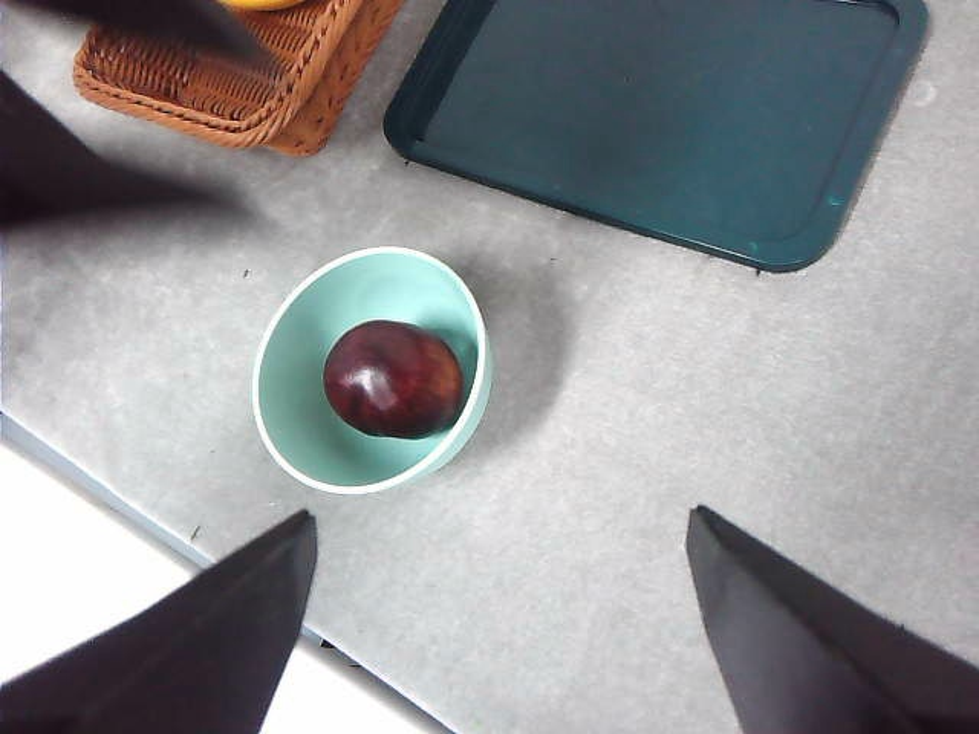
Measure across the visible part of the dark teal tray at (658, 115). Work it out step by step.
Physical span: about 27.0 cm
Opposite edges: (386, 136), (881, 136)
Span in the image = 881 - 386 = 495 px
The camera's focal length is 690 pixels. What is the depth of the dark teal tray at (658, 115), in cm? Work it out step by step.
Distance from the camera = focal length * physical span / span in the image = 690 * 27.0 / 495 = 37.6 cm
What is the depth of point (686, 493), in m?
0.315
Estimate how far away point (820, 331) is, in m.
0.318
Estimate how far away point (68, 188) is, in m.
0.169
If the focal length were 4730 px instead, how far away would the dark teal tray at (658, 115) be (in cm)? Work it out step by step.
Distance from the camera = focal length * physical span / span in the image = 4730 * 27.0 / 495 = 258.0 cm
